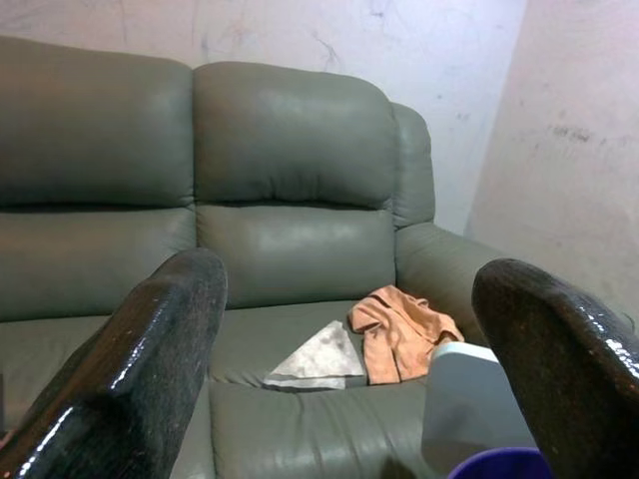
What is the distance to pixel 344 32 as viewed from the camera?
1.166 m

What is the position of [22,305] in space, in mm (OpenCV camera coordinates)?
(-603, 135, 804)

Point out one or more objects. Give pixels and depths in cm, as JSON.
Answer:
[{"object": "paper", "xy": [315, 359], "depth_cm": 77.1}]

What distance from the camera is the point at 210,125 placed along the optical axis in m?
0.890

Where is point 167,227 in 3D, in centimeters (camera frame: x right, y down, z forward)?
(-34.4, -2.5, 89.0)

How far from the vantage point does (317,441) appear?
598 millimetres

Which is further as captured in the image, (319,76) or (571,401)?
(319,76)

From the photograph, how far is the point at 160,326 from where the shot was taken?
65mm

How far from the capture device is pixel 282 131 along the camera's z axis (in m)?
0.920

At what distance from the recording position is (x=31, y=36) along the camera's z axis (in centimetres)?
92.9

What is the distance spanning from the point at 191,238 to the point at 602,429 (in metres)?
0.914

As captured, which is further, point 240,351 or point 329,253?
point 329,253

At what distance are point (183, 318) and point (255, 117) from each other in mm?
886

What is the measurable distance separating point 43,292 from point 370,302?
2.230ft

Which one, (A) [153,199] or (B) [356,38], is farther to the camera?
(B) [356,38]

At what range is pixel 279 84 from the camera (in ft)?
3.086

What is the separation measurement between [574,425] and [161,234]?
90.6 centimetres

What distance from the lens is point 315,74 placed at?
1.017 m
